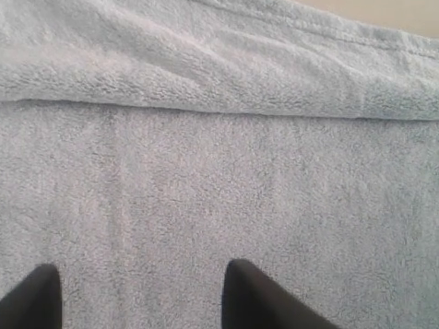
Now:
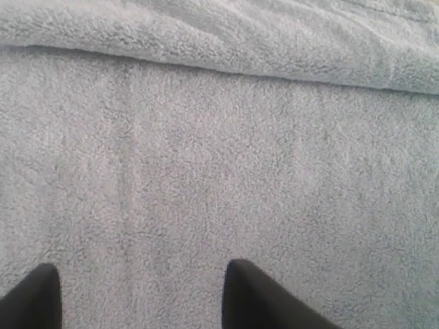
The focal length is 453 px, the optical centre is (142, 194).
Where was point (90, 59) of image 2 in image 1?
[77, 108]
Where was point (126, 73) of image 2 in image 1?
[111, 119]
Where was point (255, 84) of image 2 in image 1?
[234, 121]
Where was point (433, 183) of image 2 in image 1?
[409, 206]
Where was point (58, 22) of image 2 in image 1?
[44, 78]
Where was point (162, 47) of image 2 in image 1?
[143, 93]
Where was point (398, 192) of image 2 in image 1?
[376, 216]
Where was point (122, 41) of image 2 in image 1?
[104, 90]
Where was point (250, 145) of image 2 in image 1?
[231, 180]
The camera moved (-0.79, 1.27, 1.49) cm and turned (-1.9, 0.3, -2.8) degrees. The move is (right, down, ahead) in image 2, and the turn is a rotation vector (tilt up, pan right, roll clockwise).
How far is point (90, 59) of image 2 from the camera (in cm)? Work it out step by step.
Same point in image 1: (77, 108)
Lens distortion: small
Corrected for the turn = (77, 108) rotated by (1.9, -0.3, 2.8) degrees = (79, 89)
Shift in y = 89 − 59 = 30 px
Pixels from centre = 89 − 194 = -105 px
Depth = (focal length × move down − pixels from centre × move ahead) / shift = (453 × 1.27 − (-105) × 1.49) / 30 = (575.31 − (-156.45)) / 30 = 731.76 / 30 = 24.4 cm
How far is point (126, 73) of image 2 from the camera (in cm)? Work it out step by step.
Same point in image 1: (111, 119)
Lens distortion: small
Corrected for the turn = (111, 119) rotated by (1.9, -0.3, 2.8) degrees = (113, 102)
Shift in y = 102 − 73 = 29 px
Pixels from centre = 102 − 194 = -92 px
Depth = (focal length × move down − pixels from centre × move ahead) / shift = (453 × 1.27 − (-92) × 1.49) / 29 = (575.31 − (-137.08)) / 29 = 712.39 / 29 = 24.6 cm
